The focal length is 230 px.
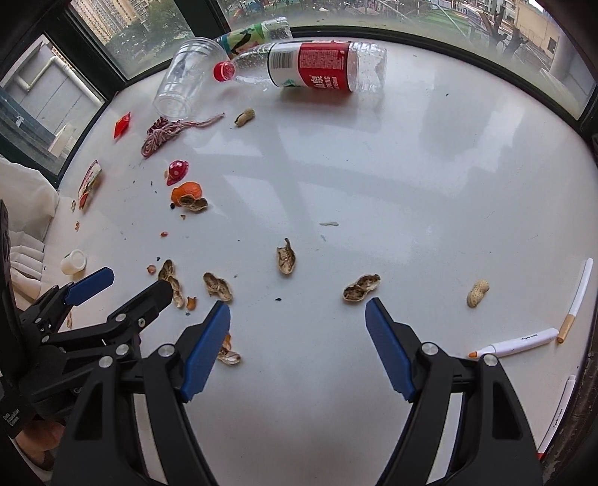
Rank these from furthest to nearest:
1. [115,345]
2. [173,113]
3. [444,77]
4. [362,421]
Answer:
[173,113] → [444,77] → [362,421] → [115,345]

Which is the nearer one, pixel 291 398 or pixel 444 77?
pixel 291 398

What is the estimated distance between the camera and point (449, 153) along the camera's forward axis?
16.8 cm

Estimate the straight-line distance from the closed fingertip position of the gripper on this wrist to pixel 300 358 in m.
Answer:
0.05

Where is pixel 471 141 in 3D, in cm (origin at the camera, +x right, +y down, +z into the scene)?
(18.0, -10.9, 16.6)

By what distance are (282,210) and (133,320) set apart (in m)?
0.14

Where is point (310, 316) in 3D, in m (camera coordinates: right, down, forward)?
(0.010, 0.048, 0.156)

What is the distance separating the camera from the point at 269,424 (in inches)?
5.35

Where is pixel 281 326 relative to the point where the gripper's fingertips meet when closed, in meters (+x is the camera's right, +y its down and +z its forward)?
(-0.011, 0.020, 0.029)

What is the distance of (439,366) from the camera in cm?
6.1

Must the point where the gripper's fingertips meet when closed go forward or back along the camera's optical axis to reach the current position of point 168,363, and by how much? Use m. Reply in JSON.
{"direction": "back", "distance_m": 0.064}

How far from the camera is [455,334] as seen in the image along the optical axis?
12.8cm

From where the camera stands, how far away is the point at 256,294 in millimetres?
169

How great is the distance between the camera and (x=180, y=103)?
0.766 ft

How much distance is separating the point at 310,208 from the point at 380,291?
8.4cm

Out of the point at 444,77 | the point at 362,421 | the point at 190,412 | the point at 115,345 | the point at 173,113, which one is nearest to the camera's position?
the point at 115,345

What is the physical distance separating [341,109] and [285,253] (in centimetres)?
16.4

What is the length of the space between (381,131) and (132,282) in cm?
30.0

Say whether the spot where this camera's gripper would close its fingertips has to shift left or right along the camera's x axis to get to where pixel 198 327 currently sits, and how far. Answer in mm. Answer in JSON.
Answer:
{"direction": "left", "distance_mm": 44}

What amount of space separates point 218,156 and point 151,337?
0.20 metres

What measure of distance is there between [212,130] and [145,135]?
163mm

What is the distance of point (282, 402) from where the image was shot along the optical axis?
140 millimetres

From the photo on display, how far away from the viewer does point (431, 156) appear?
17.1 centimetres

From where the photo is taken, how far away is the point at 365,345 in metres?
0.14

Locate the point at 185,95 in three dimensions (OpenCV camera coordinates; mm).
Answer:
(-147, -201, 228)

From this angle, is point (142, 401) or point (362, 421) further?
point (142, 401)

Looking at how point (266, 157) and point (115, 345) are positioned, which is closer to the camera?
point (115, 345)
